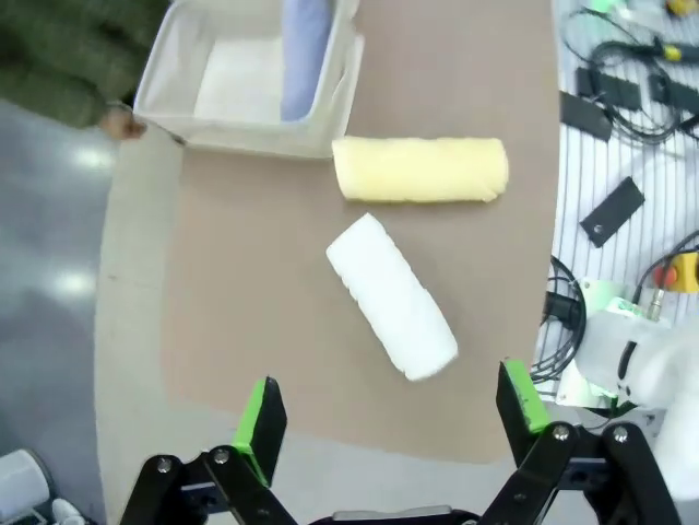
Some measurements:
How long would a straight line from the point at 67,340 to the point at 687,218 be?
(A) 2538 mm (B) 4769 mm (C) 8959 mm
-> A
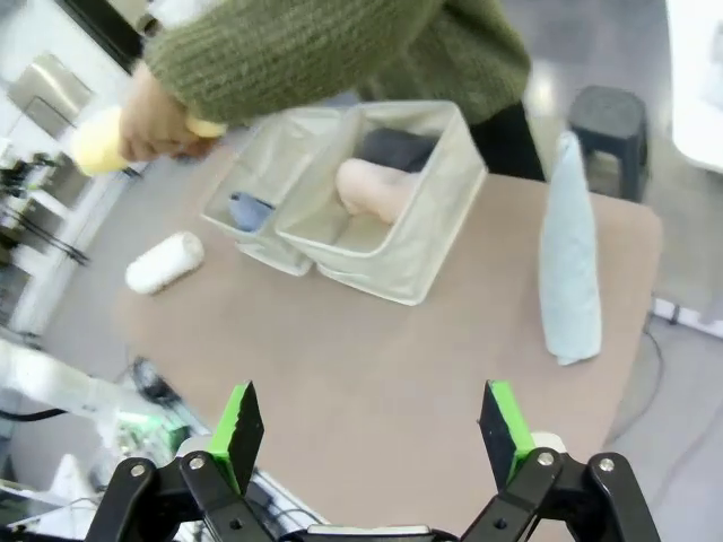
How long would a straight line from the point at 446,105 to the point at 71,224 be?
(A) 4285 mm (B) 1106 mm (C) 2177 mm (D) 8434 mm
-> A
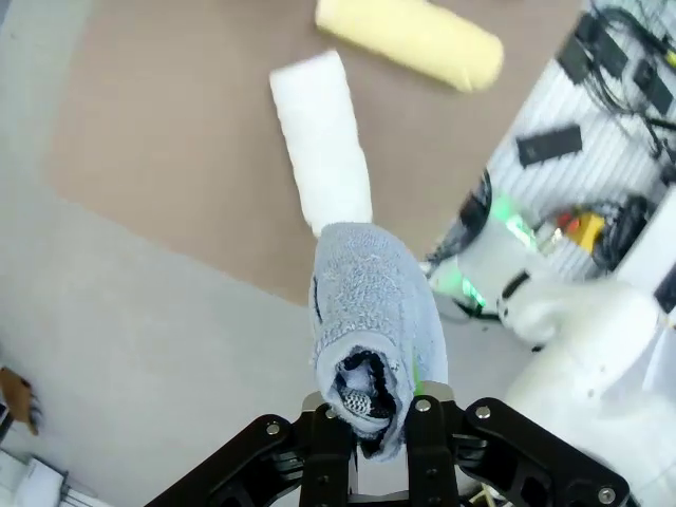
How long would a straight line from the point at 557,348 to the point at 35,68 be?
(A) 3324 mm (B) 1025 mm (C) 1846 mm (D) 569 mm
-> C
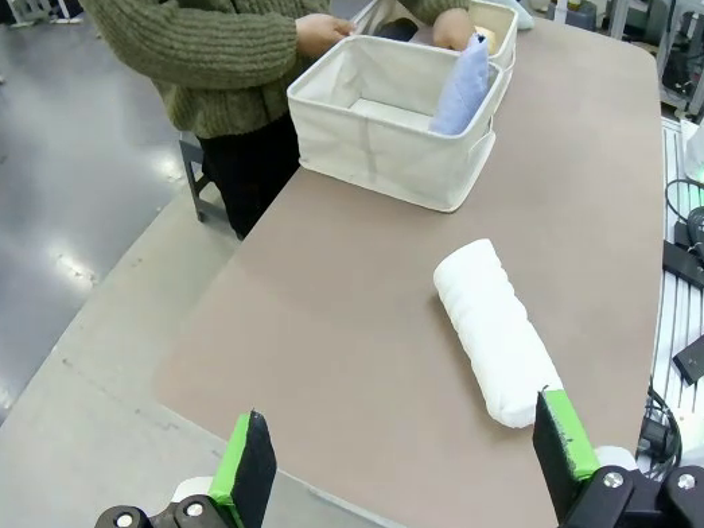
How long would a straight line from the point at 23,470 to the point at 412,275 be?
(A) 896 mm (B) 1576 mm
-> B
